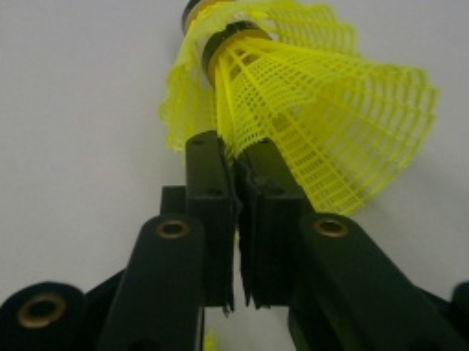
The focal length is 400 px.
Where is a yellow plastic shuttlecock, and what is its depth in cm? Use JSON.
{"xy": [273, 79], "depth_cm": 10.6}
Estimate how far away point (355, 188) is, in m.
0.132
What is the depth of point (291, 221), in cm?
7.4
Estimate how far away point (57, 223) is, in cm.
14.4
